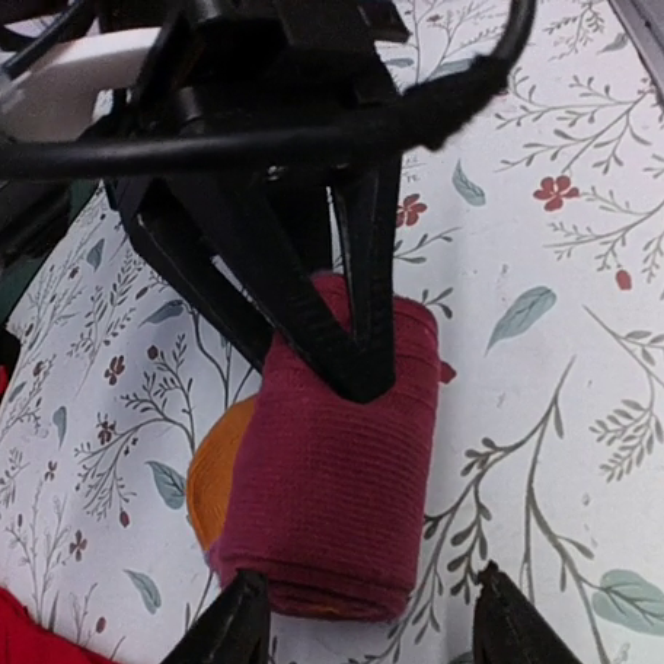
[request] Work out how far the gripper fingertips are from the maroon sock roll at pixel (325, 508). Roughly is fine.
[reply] The maroon sock roll at pixel (325, 508) is 2 centimeters away.
